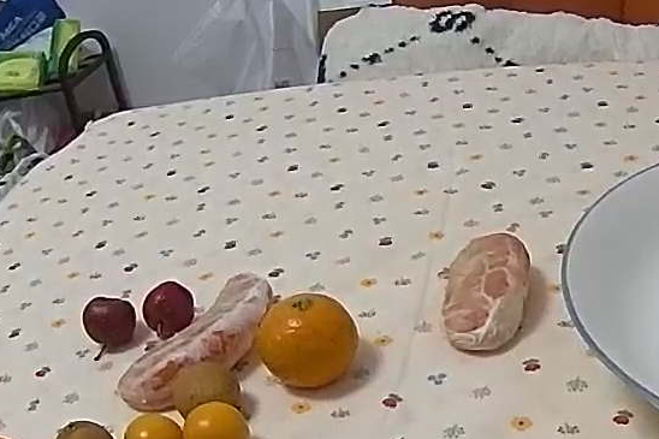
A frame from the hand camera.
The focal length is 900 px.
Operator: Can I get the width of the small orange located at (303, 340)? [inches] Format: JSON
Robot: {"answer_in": 1.6}
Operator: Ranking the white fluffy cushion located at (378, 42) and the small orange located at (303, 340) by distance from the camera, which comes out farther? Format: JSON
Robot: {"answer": "white fluffy cushion"}
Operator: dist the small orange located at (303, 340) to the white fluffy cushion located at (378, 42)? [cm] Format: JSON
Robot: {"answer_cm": 63.0}
